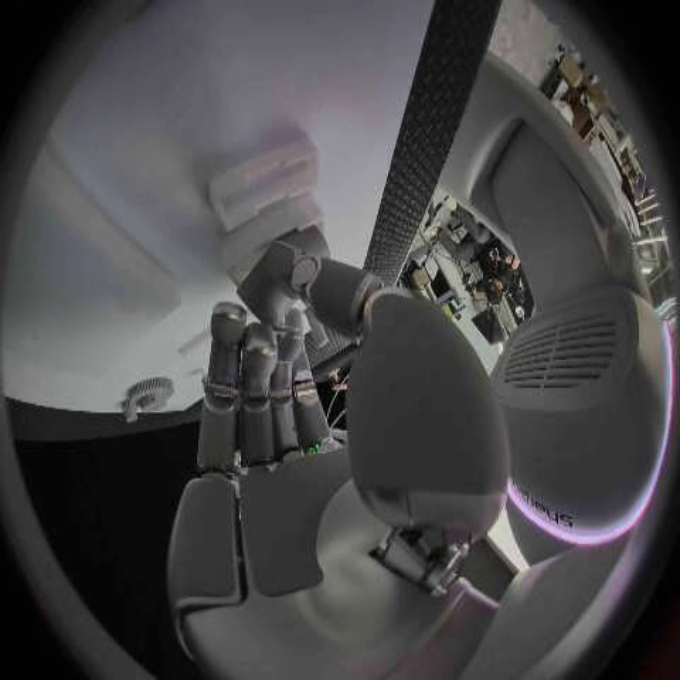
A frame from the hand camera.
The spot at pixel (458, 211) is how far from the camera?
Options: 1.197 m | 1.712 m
1.712 m
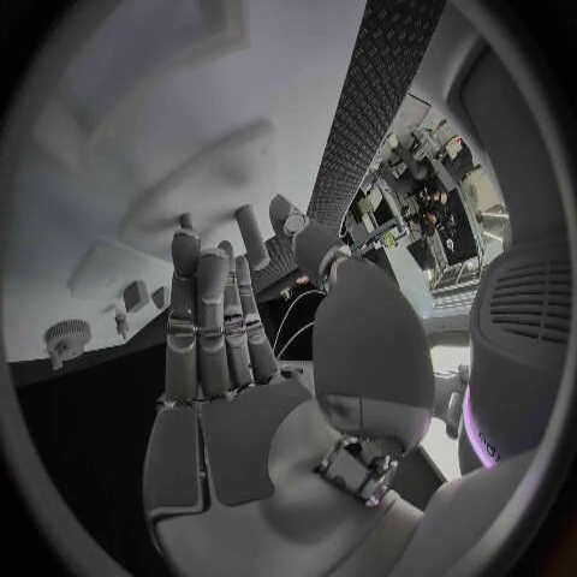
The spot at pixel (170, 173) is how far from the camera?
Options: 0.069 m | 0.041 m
0.069 m
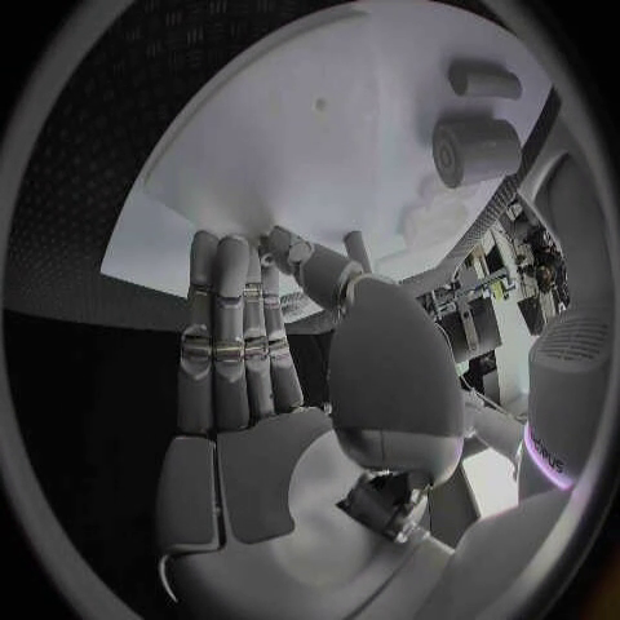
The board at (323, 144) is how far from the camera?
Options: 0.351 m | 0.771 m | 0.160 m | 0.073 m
0.073 m
